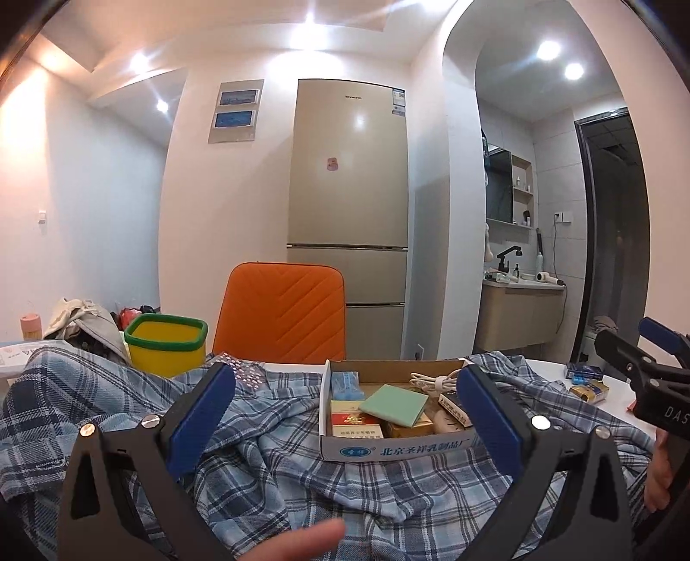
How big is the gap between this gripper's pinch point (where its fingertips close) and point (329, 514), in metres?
0.165

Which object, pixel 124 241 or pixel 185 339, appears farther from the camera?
pixel 124 241

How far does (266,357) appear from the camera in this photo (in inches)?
26.90

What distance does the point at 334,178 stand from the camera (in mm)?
1035

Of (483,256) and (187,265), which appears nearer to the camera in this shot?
(483,256)

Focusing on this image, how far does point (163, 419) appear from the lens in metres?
0.063

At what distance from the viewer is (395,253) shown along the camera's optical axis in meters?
1.119

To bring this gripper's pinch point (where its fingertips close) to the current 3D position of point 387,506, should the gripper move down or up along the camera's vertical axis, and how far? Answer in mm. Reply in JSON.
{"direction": "down", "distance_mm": 149}

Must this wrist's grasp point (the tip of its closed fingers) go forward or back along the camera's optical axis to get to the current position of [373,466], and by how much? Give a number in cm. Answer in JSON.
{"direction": "forward", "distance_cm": 10.1}

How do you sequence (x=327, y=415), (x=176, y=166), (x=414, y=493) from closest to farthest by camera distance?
(x=414, y=493), (x=327, y=415), (x=176, y=166)

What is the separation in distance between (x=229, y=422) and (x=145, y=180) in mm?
3504

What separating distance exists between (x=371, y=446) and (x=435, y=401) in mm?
165

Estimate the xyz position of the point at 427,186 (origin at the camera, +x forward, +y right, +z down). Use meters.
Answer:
(1.442, 0.497, -0.603)

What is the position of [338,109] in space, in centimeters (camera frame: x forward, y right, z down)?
(98.5, -2.3, -79.0)

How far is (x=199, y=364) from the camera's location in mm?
343

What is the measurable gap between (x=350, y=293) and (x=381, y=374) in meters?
0.713

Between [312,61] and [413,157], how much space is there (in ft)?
3.335

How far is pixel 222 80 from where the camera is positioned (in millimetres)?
1280

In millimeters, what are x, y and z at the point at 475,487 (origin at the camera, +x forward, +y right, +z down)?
(184, 133, 200)

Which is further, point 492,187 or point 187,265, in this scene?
point 492,187

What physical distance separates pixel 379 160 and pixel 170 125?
9.187ft

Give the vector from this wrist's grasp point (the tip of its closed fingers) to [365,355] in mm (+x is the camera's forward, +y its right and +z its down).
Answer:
(1035, 99, 267)

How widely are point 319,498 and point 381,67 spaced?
2199 millimetres

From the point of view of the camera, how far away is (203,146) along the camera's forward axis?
1.357m

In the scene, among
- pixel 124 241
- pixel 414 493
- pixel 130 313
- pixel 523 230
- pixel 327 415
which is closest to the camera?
pixel 414 493

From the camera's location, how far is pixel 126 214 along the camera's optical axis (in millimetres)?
2214

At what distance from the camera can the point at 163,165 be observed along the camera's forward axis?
2.643 metres
